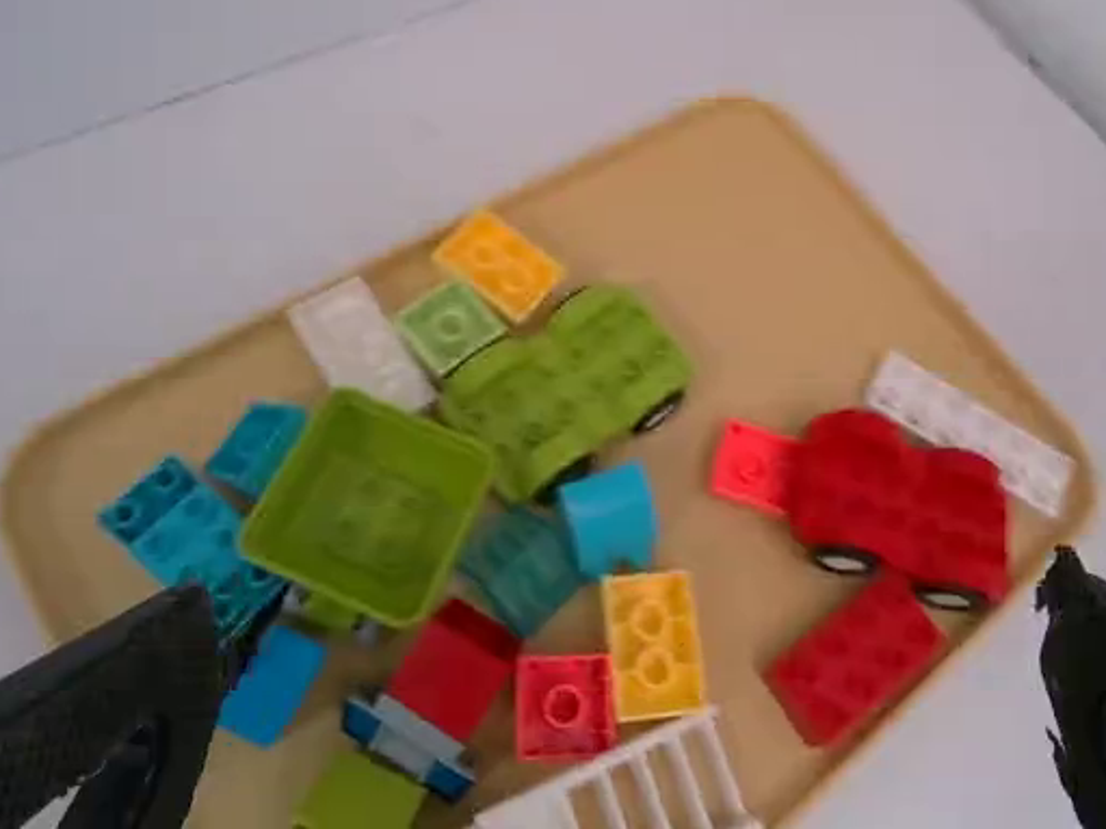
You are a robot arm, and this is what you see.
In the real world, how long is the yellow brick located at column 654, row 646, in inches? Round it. 2 inches
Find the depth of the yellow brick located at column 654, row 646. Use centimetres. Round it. 30 centimetres
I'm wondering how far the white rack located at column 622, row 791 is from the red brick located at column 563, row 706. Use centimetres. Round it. 3 centimetres
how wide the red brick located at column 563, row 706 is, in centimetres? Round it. 3 centimetres
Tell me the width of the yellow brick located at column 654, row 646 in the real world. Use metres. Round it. 0.03 metres
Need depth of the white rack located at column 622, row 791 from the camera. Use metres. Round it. 0.28 metres
